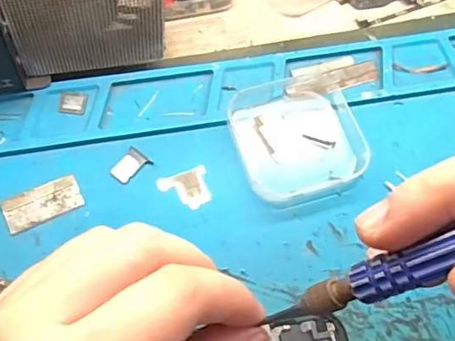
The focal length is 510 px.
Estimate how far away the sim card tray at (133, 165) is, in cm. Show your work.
Edge pixels: (142, 153), (118, 182)
True size ~ 1.9 cm
Size in the image = sqrt((142 - 118)**2 + (182 - 153)**2) = 38 px
Depth = focal length * true size / size in the image = 510 * 1.9 / 38 = 25.5 cm
